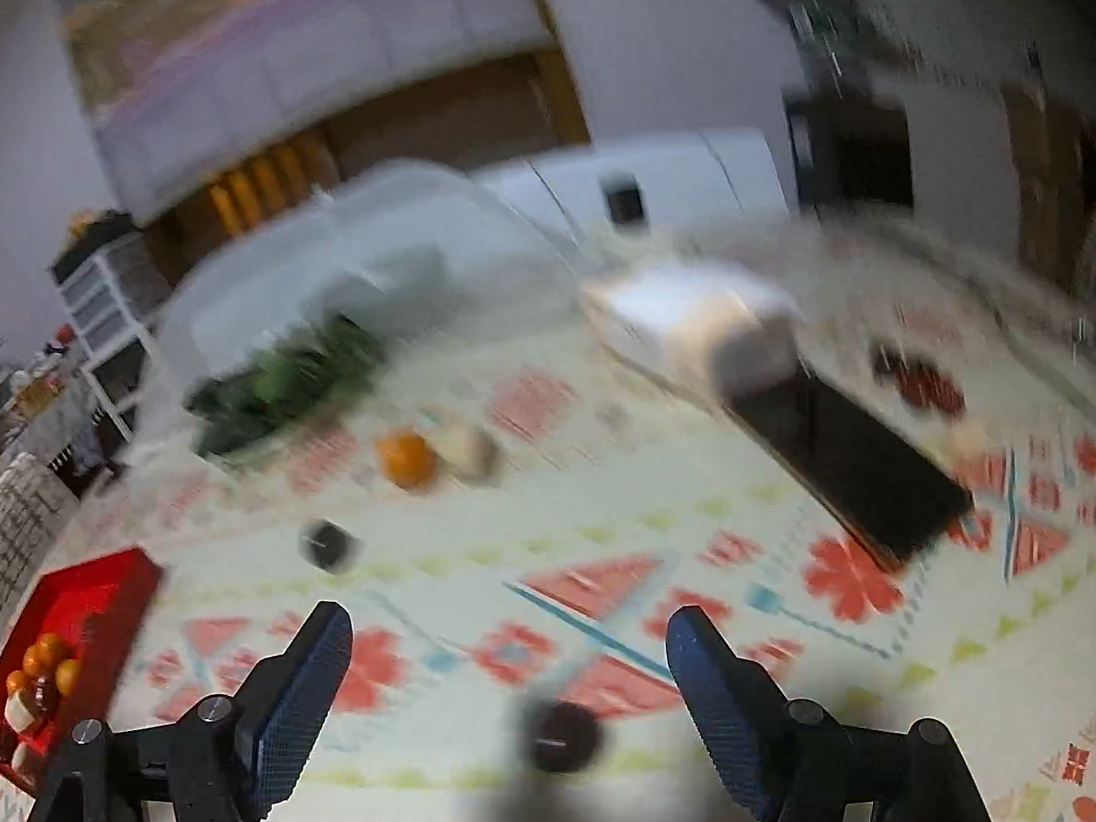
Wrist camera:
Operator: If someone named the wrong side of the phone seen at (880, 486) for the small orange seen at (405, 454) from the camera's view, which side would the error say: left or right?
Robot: Right.
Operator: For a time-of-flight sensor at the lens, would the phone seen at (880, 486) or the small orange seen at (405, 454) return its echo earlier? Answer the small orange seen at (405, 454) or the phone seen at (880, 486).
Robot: The phone.
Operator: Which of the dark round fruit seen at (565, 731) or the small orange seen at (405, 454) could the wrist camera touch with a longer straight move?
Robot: The small orange.
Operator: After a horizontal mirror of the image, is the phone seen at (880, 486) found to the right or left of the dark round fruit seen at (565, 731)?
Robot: Left.
